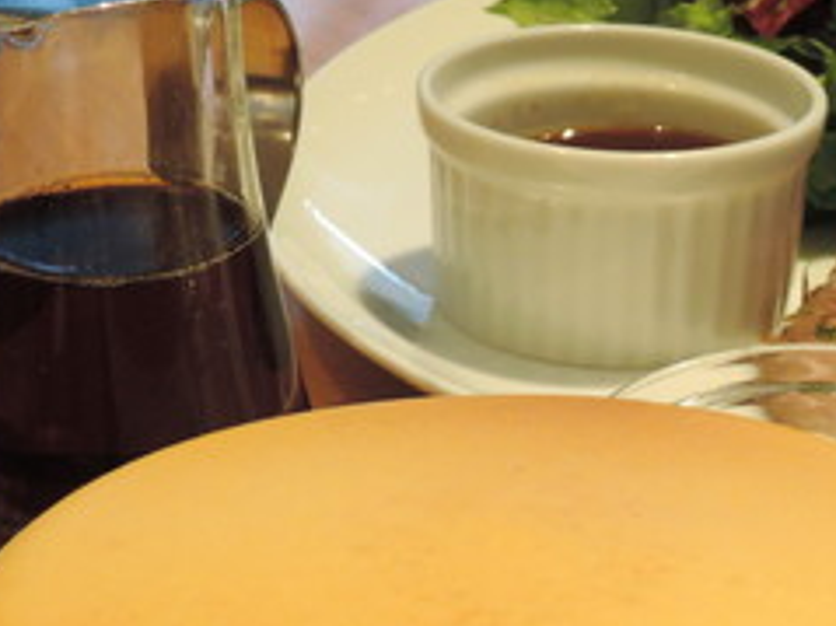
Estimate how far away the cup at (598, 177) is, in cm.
66.5
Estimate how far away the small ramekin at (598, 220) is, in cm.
66.5
